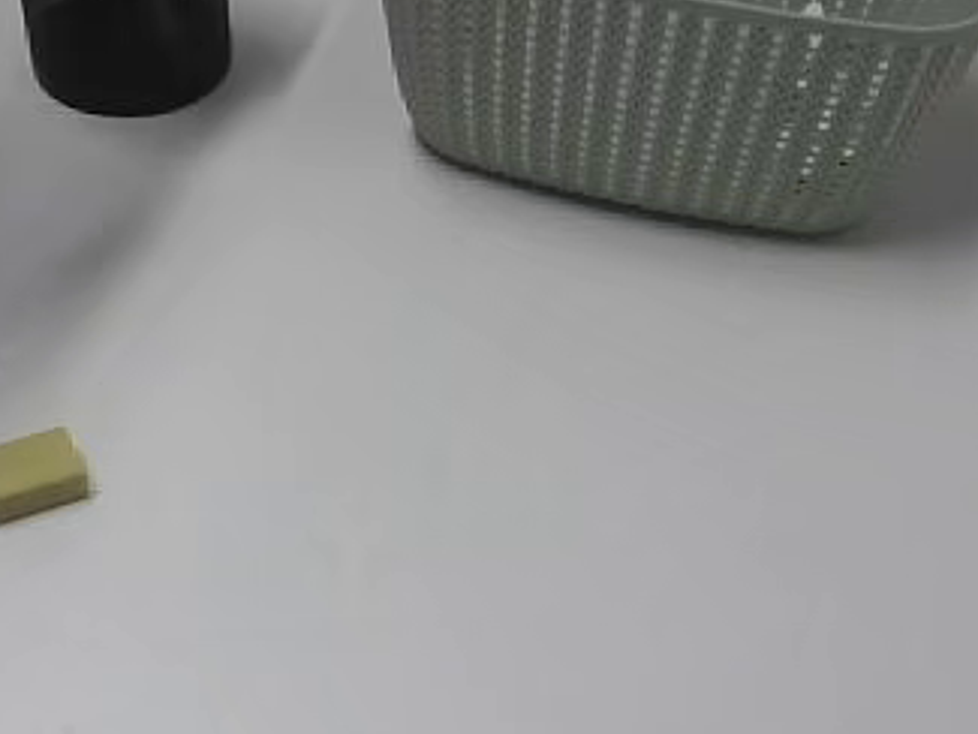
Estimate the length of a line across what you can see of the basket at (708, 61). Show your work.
True size ~ 18.2 cm
Edges: (395, 69), (964, 69)
Size in the image = 964 - 395 = 569 px
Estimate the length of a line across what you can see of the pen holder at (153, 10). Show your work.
True size ~ 7.1 cm
Edges: (25, 10), (227, 10)
Size in the image = 227 - 25 = 202 px
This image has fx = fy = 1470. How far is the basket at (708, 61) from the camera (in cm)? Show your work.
Distance from the camera = focal length * true size / size in the image = 1470 * 18.2 / 569 = 47.0 cm
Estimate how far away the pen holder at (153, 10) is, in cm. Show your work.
Distance from the camera = focal length * true size / size in the image = 1470 * 7.1 / 202 = 51.7 cm
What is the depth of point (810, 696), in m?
0.391
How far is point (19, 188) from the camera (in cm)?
51.2
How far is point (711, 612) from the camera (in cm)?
40.7
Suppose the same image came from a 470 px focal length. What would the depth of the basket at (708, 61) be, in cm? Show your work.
Distance from the camera = focal length * true size / size in the image = 470 * 18.2 / 569 = 15.0 cm
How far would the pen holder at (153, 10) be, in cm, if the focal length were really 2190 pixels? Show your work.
Distance from the camera = focal length * true size / size in the image = 2190 * 7.1 / 202 = 77.0 cm
